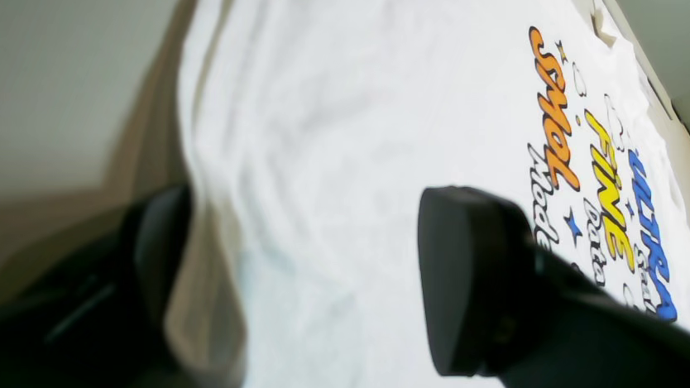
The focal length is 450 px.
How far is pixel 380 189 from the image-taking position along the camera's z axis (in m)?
0.187

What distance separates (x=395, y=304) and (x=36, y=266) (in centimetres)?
11.9

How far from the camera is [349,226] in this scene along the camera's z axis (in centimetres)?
16.9

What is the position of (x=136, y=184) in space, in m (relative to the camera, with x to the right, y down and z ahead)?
(-0.055, -0.003, 0.116)

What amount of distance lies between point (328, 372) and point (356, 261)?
42mm

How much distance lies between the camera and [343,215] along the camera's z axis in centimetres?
16.8

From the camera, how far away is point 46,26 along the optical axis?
0.112 m

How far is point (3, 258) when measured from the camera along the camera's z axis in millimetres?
91

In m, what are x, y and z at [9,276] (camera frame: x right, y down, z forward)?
(-0.072, 0.018, 0.091)

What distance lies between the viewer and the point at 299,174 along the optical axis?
6.20 inches

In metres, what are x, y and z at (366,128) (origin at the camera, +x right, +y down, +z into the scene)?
(0.008, -0.027, 0.193)

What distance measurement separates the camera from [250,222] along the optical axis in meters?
0.137

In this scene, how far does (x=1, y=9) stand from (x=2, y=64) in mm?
15

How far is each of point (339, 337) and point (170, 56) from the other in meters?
0.103

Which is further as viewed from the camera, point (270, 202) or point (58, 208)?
point (270, 202)

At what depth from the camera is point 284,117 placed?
16.0cm

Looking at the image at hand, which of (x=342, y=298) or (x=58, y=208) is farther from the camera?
(x=342, y=298)

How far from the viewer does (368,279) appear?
0.543ft

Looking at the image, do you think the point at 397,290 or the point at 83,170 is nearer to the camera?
the point at 83,170

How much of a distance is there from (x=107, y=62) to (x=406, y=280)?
127 millimetres
